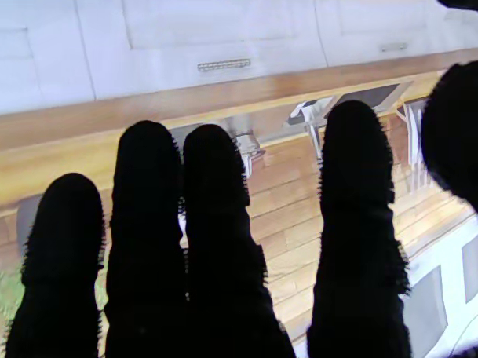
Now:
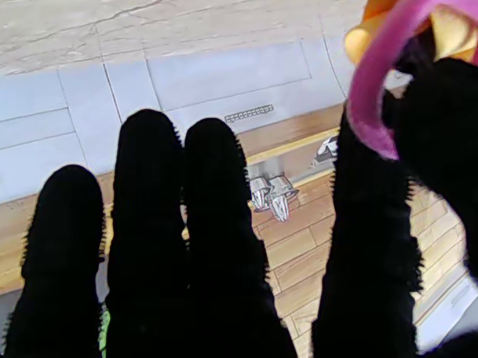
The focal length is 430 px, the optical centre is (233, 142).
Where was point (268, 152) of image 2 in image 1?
[239, 108]
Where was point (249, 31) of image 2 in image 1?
out of view
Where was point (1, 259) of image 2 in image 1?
out of view
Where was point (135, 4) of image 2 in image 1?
out of view
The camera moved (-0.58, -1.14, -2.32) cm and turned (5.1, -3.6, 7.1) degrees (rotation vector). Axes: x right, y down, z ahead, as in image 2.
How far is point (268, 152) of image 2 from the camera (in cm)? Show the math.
Match in image 1: (239, 108)
Lens distortion: small
Without the rotation = (239, 108) rotated by (-5.1, 3.6, -7.1) degrees = (264, 144)
Disparity in y = 144 − 152 = -8 px, too small to triangulate
Estimated depth ≈ 56.1 cm
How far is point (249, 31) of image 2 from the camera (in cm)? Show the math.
Match in image 1: out of view, so can't triangulate
Estimated depth ≈ 45.7 cm
